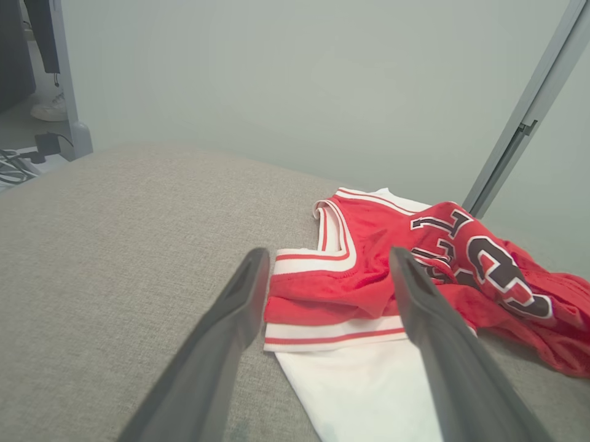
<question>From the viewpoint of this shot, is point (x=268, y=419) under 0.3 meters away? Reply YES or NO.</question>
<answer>YES</answer>
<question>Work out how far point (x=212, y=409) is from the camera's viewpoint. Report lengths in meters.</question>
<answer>0.06</answer>
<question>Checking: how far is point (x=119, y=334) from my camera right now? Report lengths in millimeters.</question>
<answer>189</answer>
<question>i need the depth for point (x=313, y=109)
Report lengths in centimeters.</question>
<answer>64</answer>
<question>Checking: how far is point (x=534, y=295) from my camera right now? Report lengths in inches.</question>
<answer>7</answer>
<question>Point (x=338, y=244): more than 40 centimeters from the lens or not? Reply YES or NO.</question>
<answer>NO</answer>
